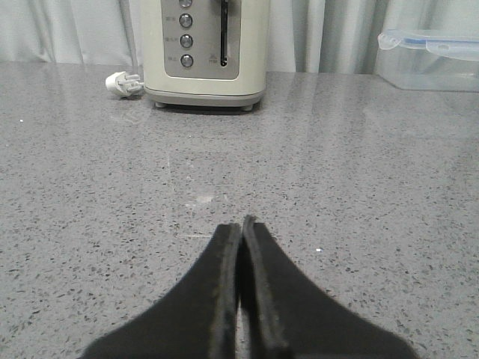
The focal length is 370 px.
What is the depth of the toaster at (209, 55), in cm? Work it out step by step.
Physical size: about 13.9 cm
Opposite edges: (144, 55), (266, 55)
Size in the image = 266 - 144 = 122 px
Distance = focal length * physical size / size in the image = 370 * 13.9 / 122 = 42.2 cm
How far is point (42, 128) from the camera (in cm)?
38.8
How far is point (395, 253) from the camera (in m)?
0.228
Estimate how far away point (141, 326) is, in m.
0.063
